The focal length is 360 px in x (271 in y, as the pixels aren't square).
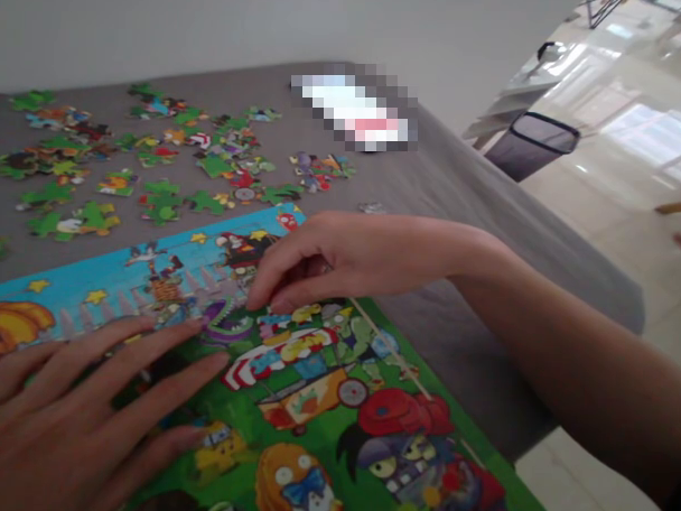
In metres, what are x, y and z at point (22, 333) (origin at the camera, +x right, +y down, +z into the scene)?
(-0.191, 0.061, 0.213)

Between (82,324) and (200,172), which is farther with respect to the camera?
(200,172)

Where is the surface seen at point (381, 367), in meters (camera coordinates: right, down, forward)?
(0.025, 0.093, 0.264)

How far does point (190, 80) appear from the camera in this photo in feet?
1.115

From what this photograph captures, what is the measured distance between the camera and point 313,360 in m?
0.254

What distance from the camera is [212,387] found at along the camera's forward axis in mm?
232

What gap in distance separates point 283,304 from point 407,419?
0.386 ft

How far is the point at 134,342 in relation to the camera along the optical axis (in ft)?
0.630

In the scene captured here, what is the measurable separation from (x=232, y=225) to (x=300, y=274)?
0.291 ft

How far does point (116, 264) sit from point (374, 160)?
26.4cm

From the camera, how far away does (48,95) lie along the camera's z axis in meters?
0.283

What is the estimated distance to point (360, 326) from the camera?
0.274 metres

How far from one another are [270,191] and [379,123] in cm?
16.2

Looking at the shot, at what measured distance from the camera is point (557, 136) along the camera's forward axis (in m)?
1.254

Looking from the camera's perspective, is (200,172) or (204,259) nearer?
(204,259)

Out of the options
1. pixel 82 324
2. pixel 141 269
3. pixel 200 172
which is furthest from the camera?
pixel 200 172

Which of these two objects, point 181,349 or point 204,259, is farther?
point 204,259

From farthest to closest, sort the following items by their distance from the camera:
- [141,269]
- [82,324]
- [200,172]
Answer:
[200,172]
[141,269]
[82,324]

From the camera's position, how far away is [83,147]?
27.6 cm

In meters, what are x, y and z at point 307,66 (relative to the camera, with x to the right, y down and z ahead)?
(-0.040, -0.317, 0.399)

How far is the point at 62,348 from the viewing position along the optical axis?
0.572ft

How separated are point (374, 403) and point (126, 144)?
0.331m

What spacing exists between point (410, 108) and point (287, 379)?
37.6cm
